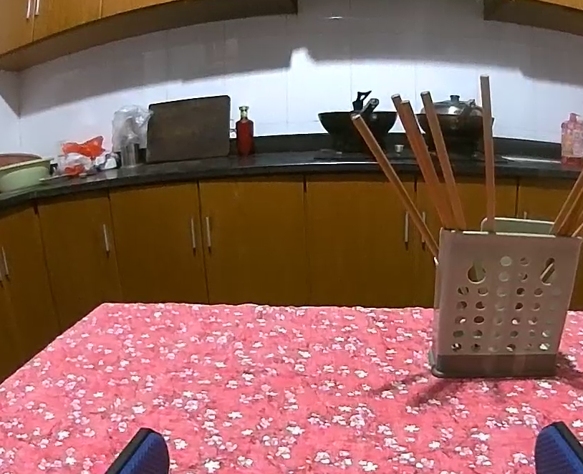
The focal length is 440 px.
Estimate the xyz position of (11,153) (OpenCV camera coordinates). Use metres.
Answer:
(-1.472, -0.485, 1.958)

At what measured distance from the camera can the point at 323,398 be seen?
0.367 metres

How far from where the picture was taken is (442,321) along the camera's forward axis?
1.238 ft

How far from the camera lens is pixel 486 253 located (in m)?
0.351

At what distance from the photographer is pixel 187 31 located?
2007 mm

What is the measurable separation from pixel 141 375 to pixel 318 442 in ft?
0.680

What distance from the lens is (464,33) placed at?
6.069 ft

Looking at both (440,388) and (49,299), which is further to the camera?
(49,299)

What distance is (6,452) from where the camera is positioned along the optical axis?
0.285 m

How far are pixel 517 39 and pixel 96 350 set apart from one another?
2181mm

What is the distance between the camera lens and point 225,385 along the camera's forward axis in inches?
15.64

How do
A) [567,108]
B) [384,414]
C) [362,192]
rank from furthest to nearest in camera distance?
[567,108] > [362,192] > [384,414]

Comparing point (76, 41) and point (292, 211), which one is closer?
point (292, 211)

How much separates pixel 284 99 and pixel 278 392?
1819mm

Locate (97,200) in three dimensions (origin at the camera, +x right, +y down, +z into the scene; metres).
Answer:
(-0.760, -0.163, 1.616)

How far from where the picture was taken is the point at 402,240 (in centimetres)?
151.7

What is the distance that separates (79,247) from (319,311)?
143.3 centimetres
